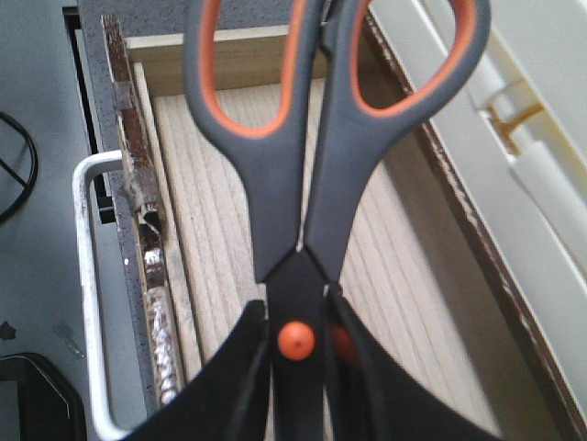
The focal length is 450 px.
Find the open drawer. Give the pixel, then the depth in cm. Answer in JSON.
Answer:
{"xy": [413, 303], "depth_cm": 30.2}

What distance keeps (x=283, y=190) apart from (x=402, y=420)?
55mm

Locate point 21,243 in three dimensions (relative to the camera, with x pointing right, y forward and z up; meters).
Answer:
(-0.734, 1.243, -0.090)

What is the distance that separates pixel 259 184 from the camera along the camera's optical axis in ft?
0.340

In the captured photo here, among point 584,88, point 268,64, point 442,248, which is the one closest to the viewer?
point 584,88

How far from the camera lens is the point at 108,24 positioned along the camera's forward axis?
277mm

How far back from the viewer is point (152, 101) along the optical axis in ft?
1.078

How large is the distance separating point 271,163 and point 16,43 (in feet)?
5.632

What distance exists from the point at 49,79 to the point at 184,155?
1.370 metres

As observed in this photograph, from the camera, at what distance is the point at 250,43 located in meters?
0.327

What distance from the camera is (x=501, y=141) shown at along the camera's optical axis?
0.207 m

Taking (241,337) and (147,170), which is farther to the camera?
(147,170)

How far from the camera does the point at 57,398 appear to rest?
1.011 metres

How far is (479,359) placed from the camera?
0.961 feet

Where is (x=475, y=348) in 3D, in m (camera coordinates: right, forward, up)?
(0.120, 0.296, -0.090)

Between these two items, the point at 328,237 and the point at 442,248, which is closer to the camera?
the point at 328,237

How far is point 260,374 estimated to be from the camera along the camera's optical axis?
86 mm

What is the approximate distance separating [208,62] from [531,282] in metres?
0.181

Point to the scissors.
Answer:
(312, 175)
